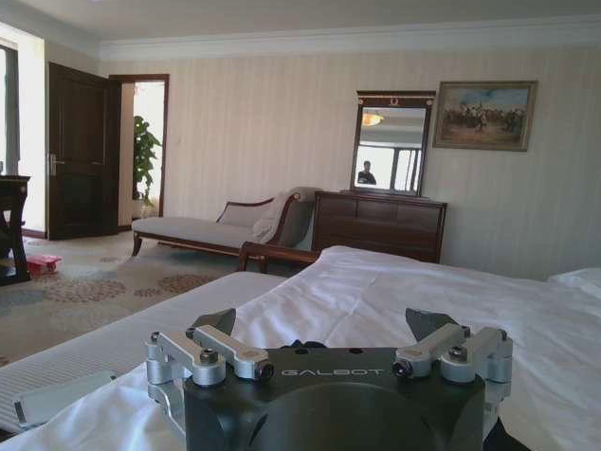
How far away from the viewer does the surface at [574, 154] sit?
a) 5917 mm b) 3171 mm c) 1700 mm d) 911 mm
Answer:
b
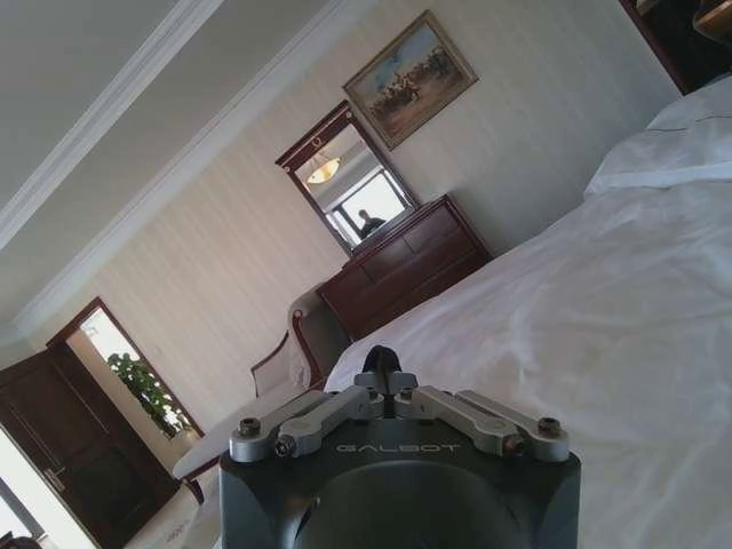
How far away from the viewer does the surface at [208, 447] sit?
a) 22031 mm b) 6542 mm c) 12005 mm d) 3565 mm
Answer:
d
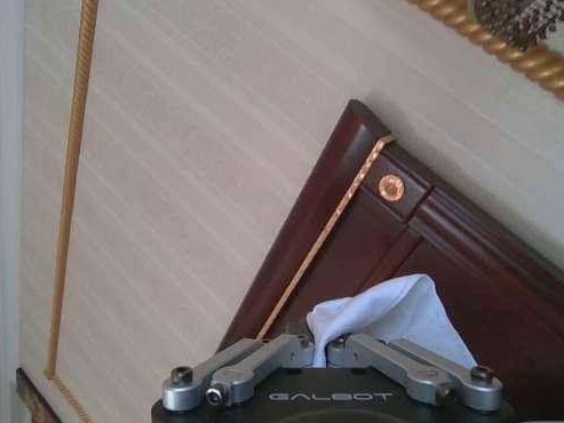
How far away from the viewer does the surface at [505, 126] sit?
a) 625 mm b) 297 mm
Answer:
b
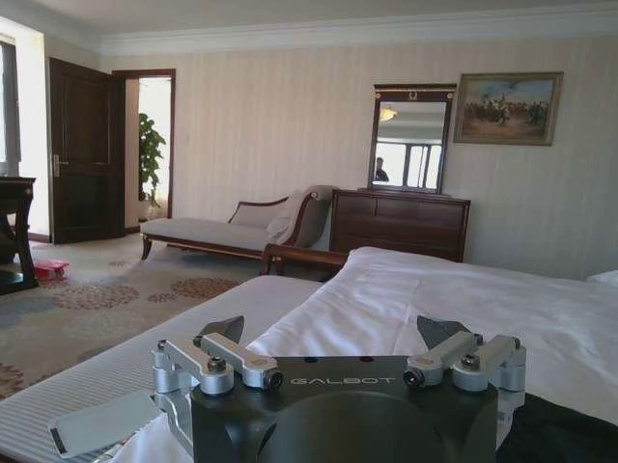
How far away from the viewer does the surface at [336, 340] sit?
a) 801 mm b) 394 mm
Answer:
a
